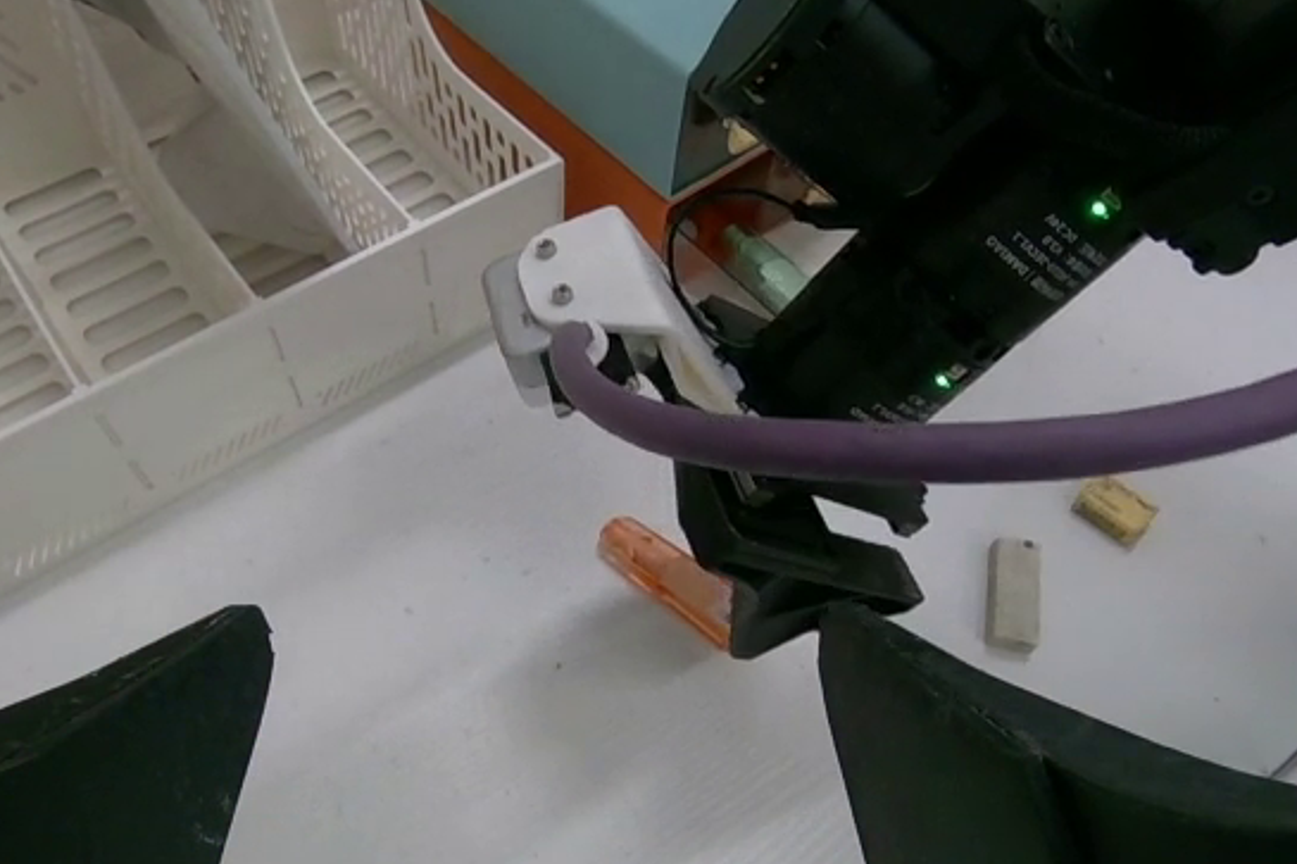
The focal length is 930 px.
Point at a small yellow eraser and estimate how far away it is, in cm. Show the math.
Position in the image: (1119, 510)
Edge pixels: (1084, 489), (1145, 529)
Apparent span = √((1145 - 1084)² + (529 - 489)²) = 73 px
Physical span ≈ 3.3 cm
Depth = focal length × physical span / apparent span = 930 × 3.3 / 73 = 42.0 cm
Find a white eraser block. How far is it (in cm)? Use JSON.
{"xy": [1012, 627], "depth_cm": 41.8}
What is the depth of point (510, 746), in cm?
39.5
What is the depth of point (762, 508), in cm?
27.3
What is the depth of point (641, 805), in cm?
38.4
